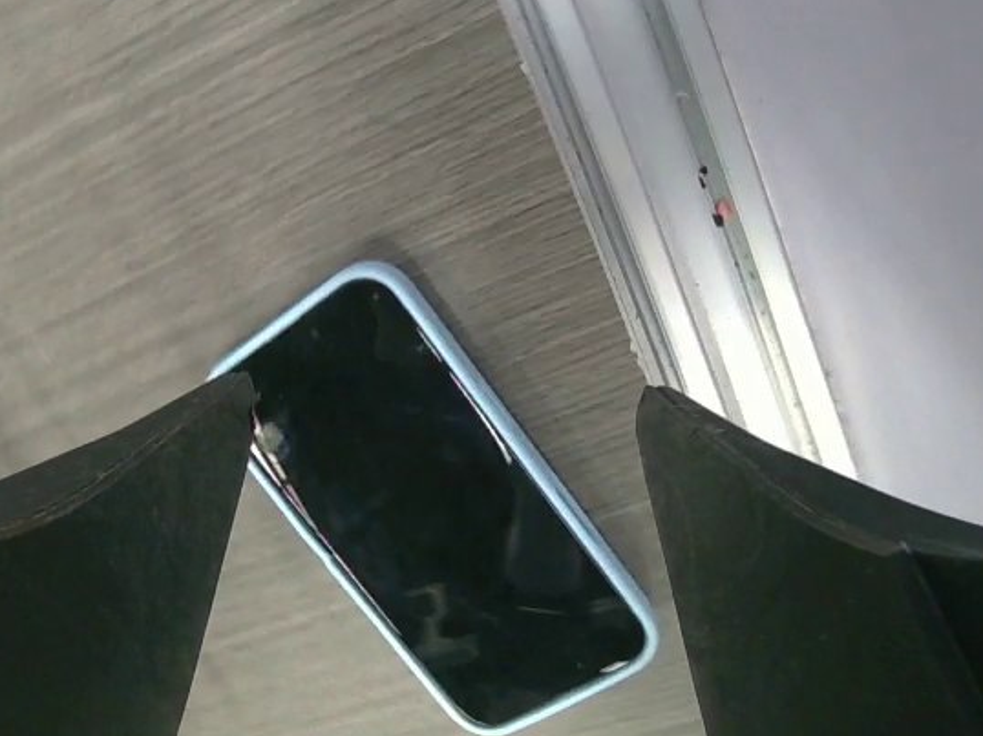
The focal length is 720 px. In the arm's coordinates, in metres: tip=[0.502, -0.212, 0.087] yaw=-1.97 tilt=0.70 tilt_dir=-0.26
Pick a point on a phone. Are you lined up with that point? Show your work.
Phone: at (386, 450)
Where the gripper would land if it went straight down: (473, 332)
Error right in the picture ≈ -0.026 m
Error up in the picture ≈ -0.036 m
Picture right, in the arm's axes = (cos(yaw), sin(yaw)) = (cos(-1.97), sin(-1.97)) = (-0.389, -0.921)
Picture up, in the arm's axes = (-sin(yaw), cos(yaw)) = (0.921, -0.389)
Move = error right × picture right + error up × picture up = -0.026 × (-0.389, -0.921) + (-0.036) × (0.921, -0.389) = (-0.023, 0.038) m
Goal = tip + move = (0.502, -0.212) + (-0.023, 0.038) = (0.479, -0.174) m
Distance to move = √((-0.023)² + 0.038²) = 0.044 m
Lined up (within 0.02 m)? 0.044 ≥ 0.02, so no
